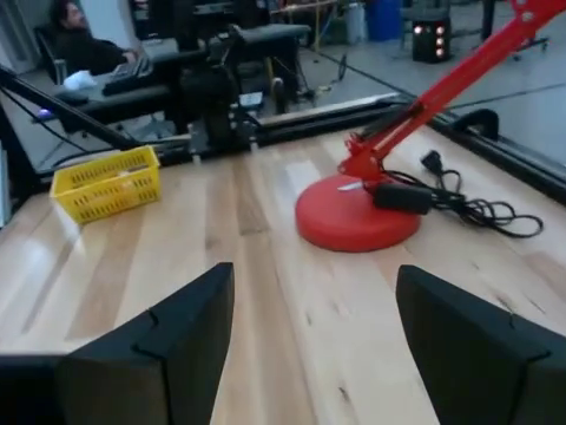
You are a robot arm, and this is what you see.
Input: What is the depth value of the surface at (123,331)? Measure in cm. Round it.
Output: 7 cm
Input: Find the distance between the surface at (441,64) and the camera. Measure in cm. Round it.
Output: 414 cm
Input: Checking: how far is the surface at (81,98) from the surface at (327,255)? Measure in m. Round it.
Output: 0.91 m
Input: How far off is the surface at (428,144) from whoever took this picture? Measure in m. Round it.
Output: 0.61 m
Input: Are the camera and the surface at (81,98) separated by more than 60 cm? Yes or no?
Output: Yes
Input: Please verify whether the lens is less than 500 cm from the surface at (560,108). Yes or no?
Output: Yes
